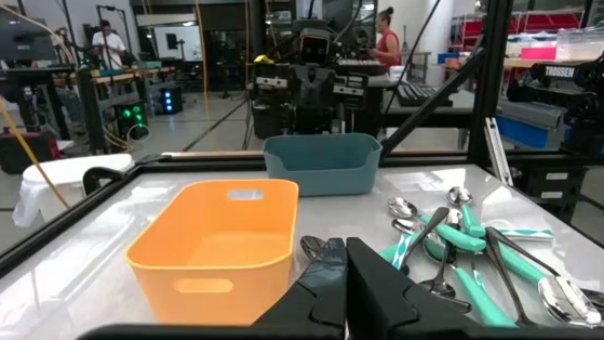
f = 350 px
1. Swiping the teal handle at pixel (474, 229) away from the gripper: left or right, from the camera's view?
right
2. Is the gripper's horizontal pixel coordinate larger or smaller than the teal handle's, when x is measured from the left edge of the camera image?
smaller
